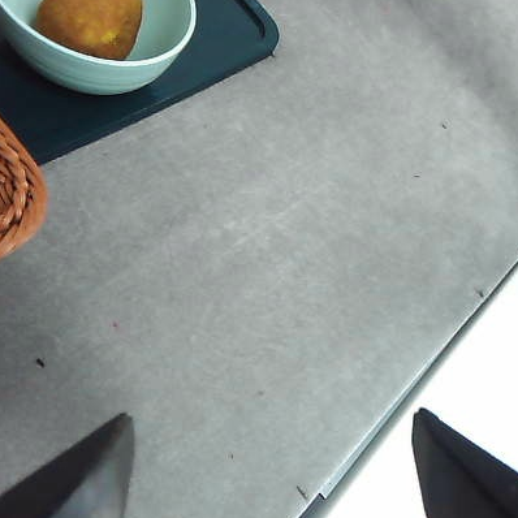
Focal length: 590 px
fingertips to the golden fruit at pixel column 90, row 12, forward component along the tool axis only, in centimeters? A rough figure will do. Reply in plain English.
To be level with the golden fruit at pixel column 90, row 12, the gripper must still advance 28 cm.

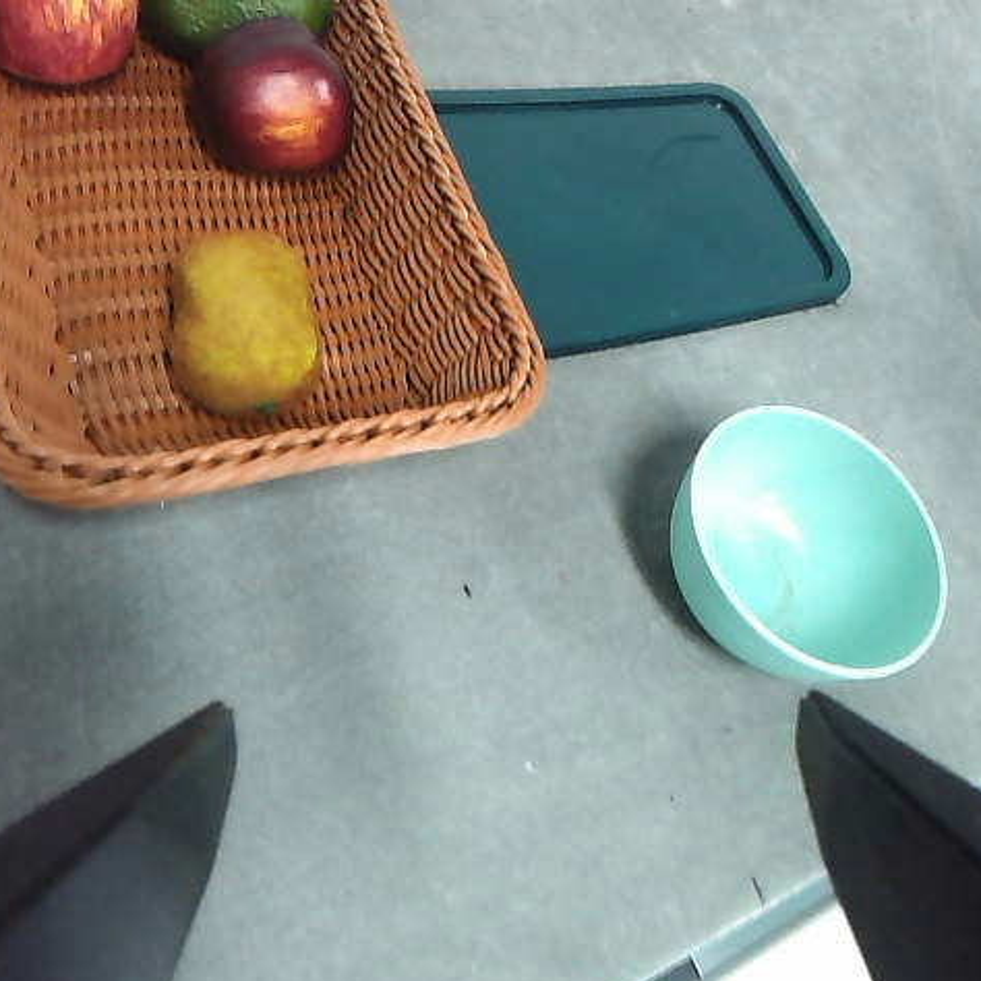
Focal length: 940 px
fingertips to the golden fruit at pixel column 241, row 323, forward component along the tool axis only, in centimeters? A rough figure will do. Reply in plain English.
To be level with the golden fruit at pixel column 241, row 323, the gripper must still advance 23 cm.

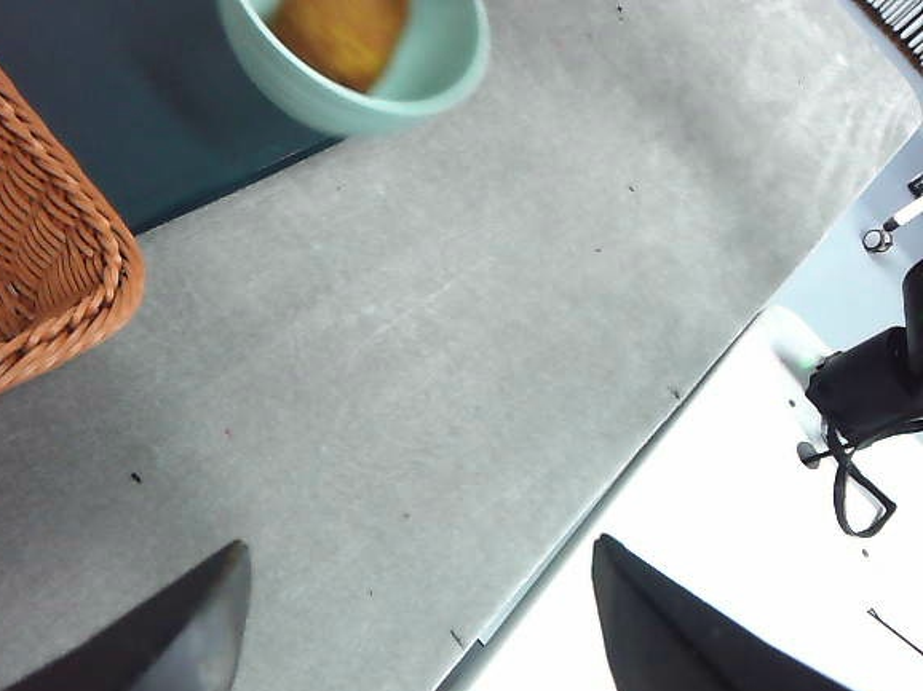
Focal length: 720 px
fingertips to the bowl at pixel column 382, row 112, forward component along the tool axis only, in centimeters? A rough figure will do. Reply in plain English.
To be level with the bowl at pixel column 382, row 112, the gripper must still advance 26 cm.

